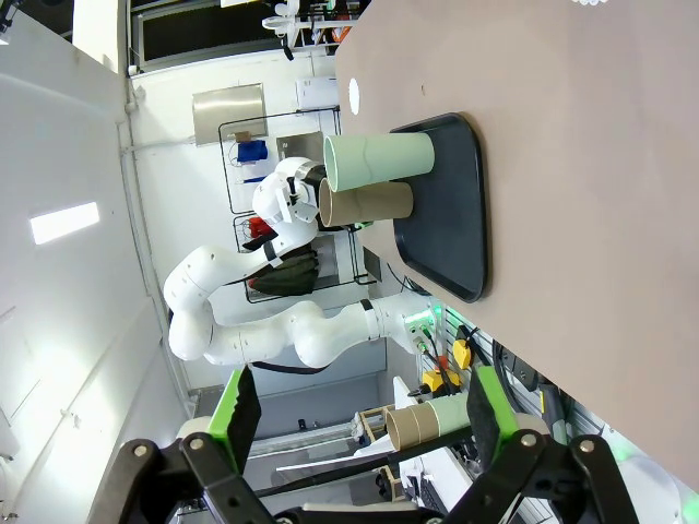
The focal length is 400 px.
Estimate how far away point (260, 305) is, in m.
4.397
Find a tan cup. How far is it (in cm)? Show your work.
Position in the image: (382, 201)
Edge pixels: (319, 203), (412, 203)
Apparent size = 412 - 319 = 93 px
True size ≈ 16.8 cm
Distance = focal length * true size / apparent size = 400 * 16.8 / 93 = 72.3 cm
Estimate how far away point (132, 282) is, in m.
3.498
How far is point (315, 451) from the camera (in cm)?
362.4
